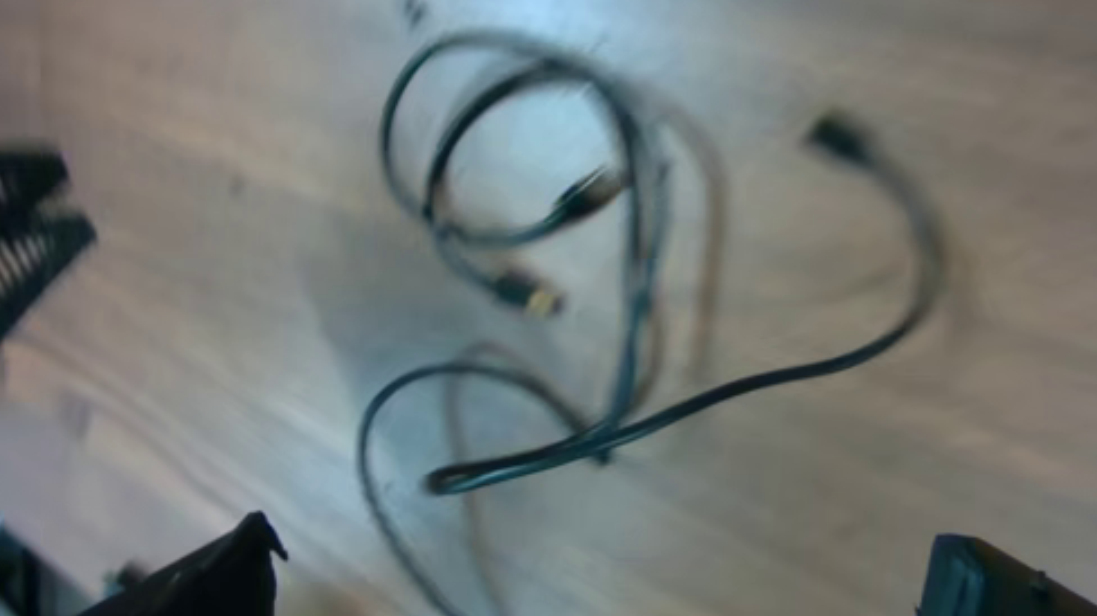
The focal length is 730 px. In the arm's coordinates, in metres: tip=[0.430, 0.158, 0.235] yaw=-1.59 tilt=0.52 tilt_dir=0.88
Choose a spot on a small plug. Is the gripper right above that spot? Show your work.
Small plug: at (518, 288)
Spot straight below the gripper: (840, 324)
Offset right in the picture ≈ -0.164 m
Offset up in the picture ≈ 0.009 m
Picture right, in the arm's axes = (cos(yaw), sin(yaw)) = (cos(-1.59), sin(-1.59)) = (-0.019, -1.000)
Picture up, in the arm's axes = (-sin(yaw), cos(yaw)) = (1.000, -0.019)
Move = offset right · picture right + offset up · picture up = -0.164 · (-0.019, -1.000) + 0.009 · (1.000, -0.019) = (0.012, 0.164) m
Target = tip + move = (0.430, 0.158) + (0.012, 0.164) = (0.442, 0.322) m
Distance to move = √(0.012² + 0.164²) = 0.164 m
Lined up (within 0.02 m)? 0.164 ≥ 0.02, so no
